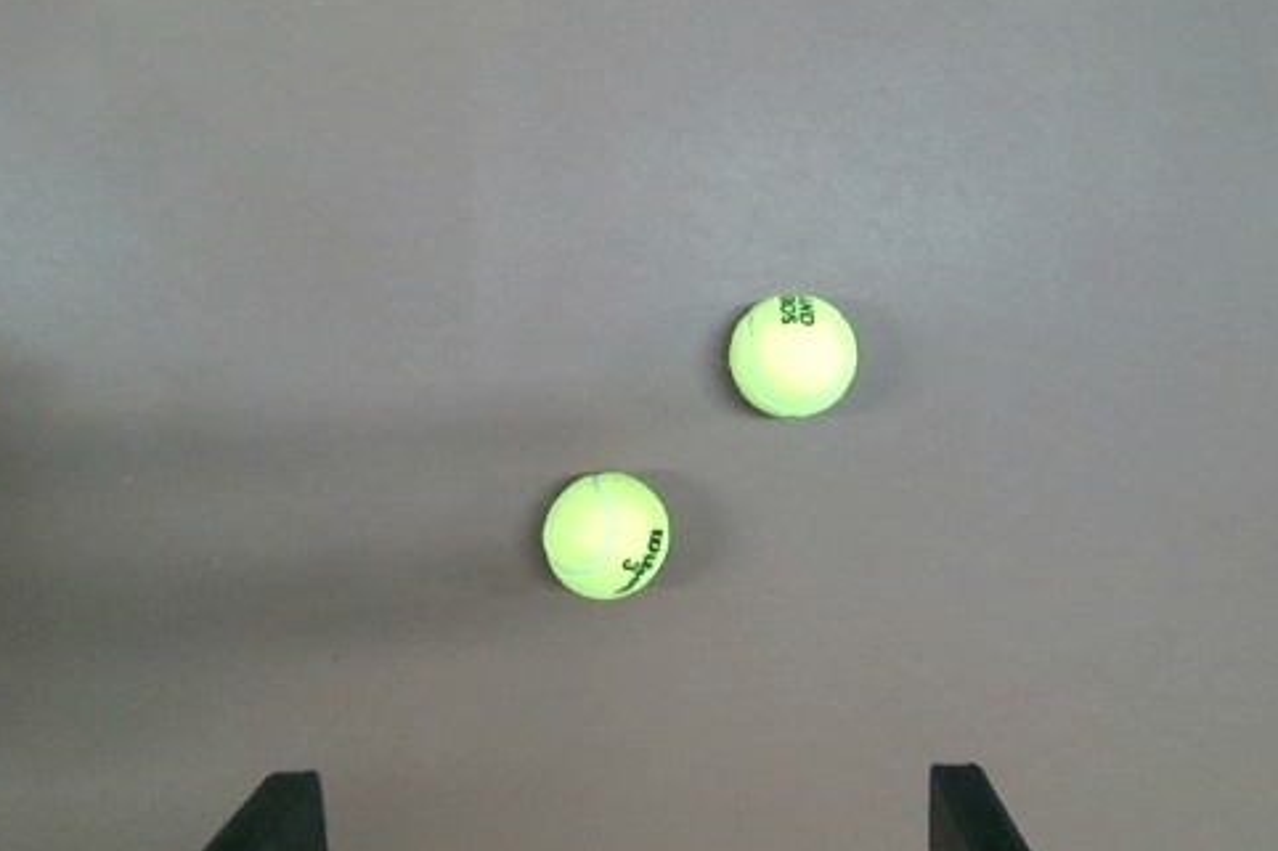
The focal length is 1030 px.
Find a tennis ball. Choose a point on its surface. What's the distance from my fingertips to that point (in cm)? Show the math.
Where the fingertips would meet: pixel (628, 786), depth ≈ 16.4 cm
Tennis ball: pixel (603, 528), depth ≈ 53.1 cm
Ahead = object depth - fingertip depth = 53.1 - 16.4 = 36.7 cm
Right of the fingertips ≈ -3.7 cm
Down from the fingertips ≈ 0.0 cm
Straight-line distance = sqrt(ahead^2 + right^2 + down^2) = sqrt(36.7^2 + (-3.7)^2 + 0.0^2) = 36.9 cm
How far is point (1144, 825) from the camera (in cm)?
62.4
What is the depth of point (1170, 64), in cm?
57.2
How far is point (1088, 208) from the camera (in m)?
0.58
